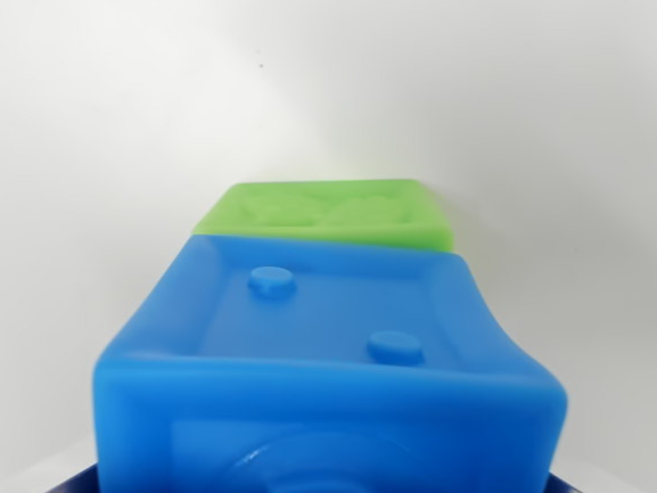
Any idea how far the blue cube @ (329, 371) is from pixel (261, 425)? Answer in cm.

1.1 centimeters.

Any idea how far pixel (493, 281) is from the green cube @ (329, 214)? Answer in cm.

6.8 centimeters.

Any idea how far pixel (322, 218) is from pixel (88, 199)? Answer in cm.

7.9 centimeters.

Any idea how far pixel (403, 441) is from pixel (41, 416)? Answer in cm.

16.2 centimeters.

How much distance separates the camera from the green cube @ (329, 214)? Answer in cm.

13.3 centimeters.

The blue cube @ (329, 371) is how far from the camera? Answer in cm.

6.9 centimeters.

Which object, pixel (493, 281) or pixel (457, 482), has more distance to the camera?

Pixel (493, 281).

